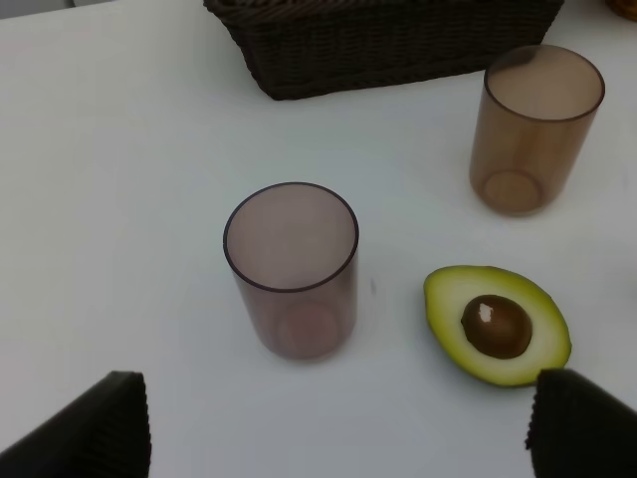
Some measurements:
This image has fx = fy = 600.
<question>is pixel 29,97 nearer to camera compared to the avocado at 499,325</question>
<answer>No.</answer>
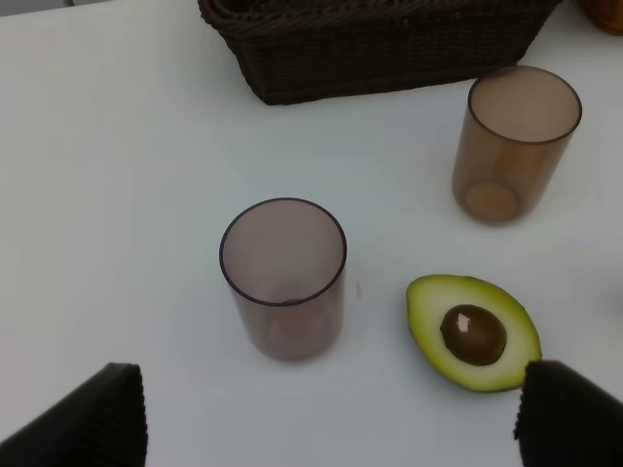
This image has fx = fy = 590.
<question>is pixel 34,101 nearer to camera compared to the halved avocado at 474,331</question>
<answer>No.</answer>
